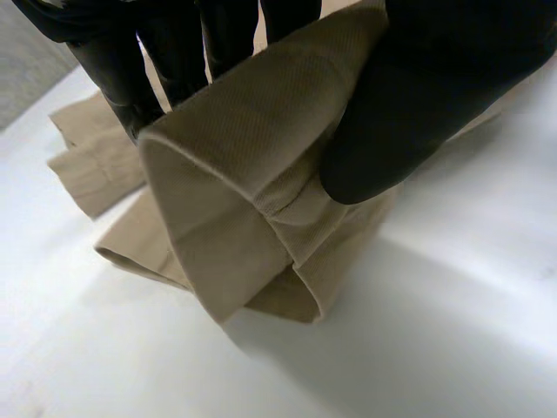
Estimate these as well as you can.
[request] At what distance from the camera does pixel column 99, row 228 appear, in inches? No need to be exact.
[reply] 10 inches
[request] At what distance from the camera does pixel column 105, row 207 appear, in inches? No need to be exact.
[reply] 11 inches
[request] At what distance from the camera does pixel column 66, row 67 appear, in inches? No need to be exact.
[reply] 25 inches
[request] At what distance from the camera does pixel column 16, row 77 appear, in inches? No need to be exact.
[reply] 23 inches
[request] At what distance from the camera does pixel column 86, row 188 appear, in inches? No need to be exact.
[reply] 10 inches
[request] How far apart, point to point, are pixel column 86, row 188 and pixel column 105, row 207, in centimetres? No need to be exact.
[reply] 2 centimetres
